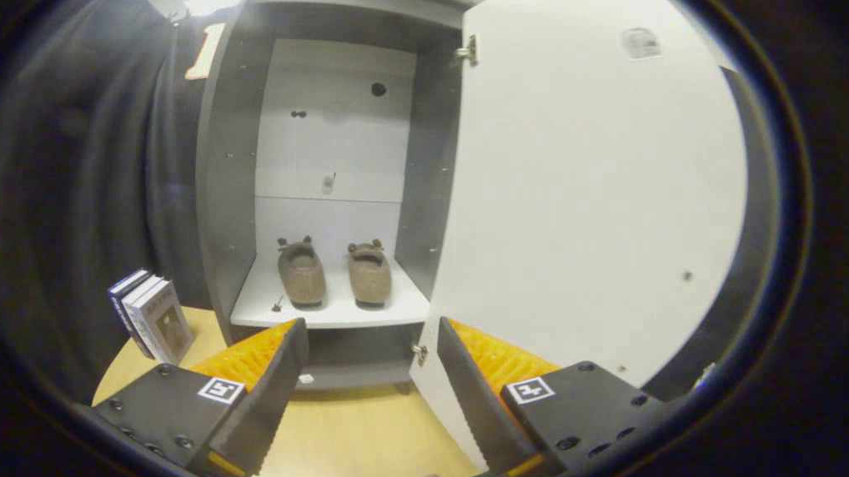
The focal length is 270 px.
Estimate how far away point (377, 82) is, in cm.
58.7
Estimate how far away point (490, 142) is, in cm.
31.5
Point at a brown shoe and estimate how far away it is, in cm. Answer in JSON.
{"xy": [366, 288], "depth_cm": 43.6}
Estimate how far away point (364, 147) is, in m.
0.616
